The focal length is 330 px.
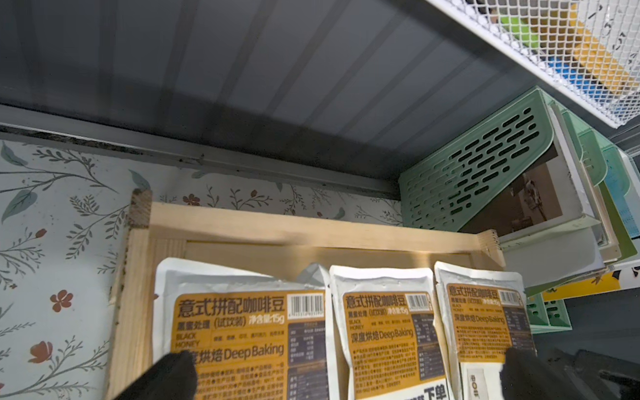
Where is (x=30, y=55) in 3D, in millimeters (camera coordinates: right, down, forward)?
(-265, -126, 317)

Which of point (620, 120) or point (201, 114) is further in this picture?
point (201, 114)

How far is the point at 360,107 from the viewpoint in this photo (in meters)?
0.43

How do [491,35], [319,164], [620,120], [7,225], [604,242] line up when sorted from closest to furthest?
[491,35] < [620,120] < [7,225] < [604,242] < [319,164]

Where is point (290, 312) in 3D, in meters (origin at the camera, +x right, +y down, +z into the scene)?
(-0.014, 0.054, 0.174)

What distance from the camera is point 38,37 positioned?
299mm

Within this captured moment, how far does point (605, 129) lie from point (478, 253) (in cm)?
43.2

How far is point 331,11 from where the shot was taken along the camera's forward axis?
11.49 inches

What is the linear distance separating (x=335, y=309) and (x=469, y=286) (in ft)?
0.45

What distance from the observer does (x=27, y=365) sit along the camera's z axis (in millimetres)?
297

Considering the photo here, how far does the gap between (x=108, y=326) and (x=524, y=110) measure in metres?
0.53

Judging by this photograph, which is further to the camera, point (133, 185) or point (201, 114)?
point (201, 114)

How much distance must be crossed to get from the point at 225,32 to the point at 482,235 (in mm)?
309

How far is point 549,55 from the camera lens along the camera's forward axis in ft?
0.59

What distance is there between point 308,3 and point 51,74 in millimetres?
264

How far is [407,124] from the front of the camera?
47.0 cm

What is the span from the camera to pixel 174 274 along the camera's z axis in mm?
160

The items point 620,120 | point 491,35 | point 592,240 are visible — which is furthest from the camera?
point 592,240

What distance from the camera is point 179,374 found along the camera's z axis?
9.8 centimetres

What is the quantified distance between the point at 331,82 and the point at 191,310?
0.29m

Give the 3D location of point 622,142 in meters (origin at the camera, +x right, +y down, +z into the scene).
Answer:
(0.545, -0.097, 0.546)

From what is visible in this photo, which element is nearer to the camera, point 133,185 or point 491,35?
point 491,35

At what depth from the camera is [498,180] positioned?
0.43 meters
